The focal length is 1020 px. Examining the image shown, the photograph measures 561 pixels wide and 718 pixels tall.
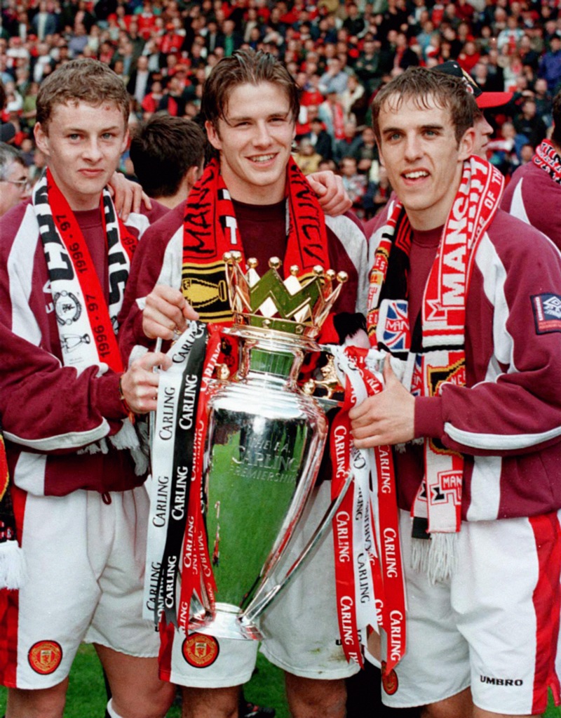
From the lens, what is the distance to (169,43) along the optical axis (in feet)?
60.0

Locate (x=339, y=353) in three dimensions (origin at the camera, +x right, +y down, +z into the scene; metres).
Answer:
(0.14, -0.01, 2.39)

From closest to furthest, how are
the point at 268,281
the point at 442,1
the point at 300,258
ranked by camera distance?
1. the point at 268,281
2. the point at 300,258
3. the point at 442,1

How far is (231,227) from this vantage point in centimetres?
267

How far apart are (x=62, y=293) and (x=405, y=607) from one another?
4.04 ft

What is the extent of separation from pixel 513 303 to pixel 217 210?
82 centimetres

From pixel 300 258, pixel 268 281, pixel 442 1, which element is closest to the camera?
pixel 268 281

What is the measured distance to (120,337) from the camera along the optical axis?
9.21 feet

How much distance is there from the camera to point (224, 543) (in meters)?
2.31

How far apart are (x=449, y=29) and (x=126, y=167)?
5316mm

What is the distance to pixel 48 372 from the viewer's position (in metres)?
2.66

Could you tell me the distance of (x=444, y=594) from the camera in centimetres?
262

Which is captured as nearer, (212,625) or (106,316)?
(212,625)

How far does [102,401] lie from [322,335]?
59cm

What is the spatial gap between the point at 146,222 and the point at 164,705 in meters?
1.47

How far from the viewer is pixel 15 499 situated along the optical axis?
9.20ft

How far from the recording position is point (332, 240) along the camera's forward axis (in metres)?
2.86

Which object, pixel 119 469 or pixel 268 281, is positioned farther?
pixel 119 469

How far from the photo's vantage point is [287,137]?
2.70 meters

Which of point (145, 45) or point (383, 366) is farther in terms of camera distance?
point (145, 45)

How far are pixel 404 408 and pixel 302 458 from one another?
0.97 ft

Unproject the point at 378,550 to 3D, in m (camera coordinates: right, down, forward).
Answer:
(0.25, 0.48, 2.56)

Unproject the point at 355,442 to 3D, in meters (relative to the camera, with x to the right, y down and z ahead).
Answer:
(0.18, 0.20, 2.43)
